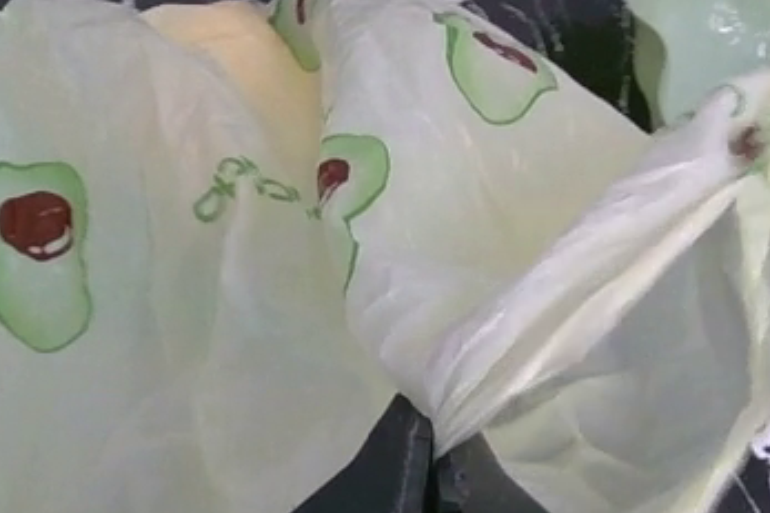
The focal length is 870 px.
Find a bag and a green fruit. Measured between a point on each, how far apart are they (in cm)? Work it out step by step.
Bag: pixel (116, 265), depth ~ 31.7 cm
Green fruit: pixel (16, 220), depth ~ 31.1 cm
Difference across the image ~ 3.8 cm
Depth difference = 31.7 - 31.1 = 0.6 cm
Straight-line distance = sqrt(difference across the image**2 + depth difference**2) = sqrt(3.8**2 + 0.6**2) = 3.8 cm
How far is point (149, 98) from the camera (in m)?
0.33
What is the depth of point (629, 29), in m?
0.52
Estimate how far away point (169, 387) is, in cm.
31.0
